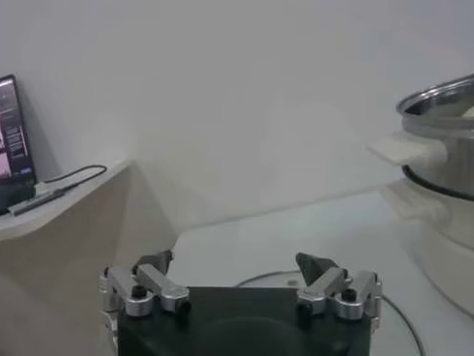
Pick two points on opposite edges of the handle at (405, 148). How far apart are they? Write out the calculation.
Actual size: about 8.0 cm
Edge pixels: (370, 146), (446, 151)
Size in pixels = sqrt((446 - 370)^2 + (151 - 146)^2) = 76 px
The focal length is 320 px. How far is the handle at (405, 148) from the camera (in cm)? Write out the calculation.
Depth = focal length * actual size / size in pixels = 320 * 8.0 / 76 = 33.7 cm
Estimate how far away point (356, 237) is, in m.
0.536
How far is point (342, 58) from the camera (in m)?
0.624
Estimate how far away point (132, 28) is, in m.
0.678
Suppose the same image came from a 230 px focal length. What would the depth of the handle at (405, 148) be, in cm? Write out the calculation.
Depth = focal length * actual size / size in pixels = 230 * 8.0 / 76 = 24.2 cm
